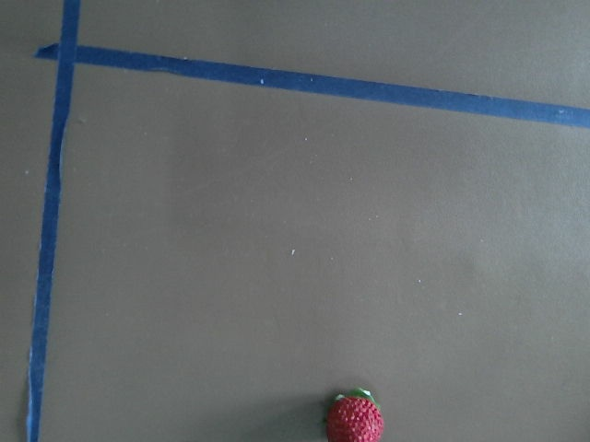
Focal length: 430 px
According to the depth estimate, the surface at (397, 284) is 23.8 centimeters from the camera.
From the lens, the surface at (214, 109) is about 23.5 centimeters away.
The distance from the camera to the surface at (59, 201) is 23.9 centimeters.
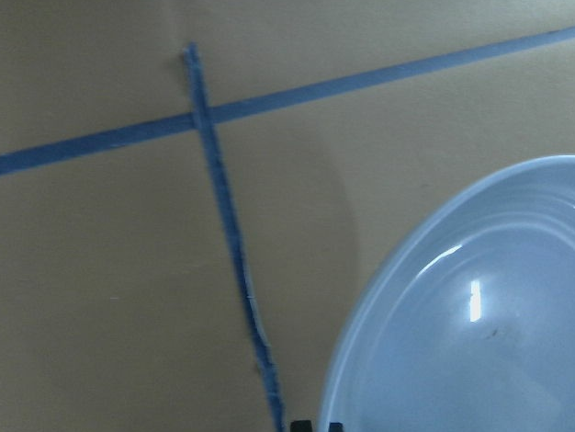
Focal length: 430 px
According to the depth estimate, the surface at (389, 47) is 28.6 centimeters from the camera.
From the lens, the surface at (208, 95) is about 24.2 centimeters away.
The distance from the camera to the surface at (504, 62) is 33.1 centimeters.
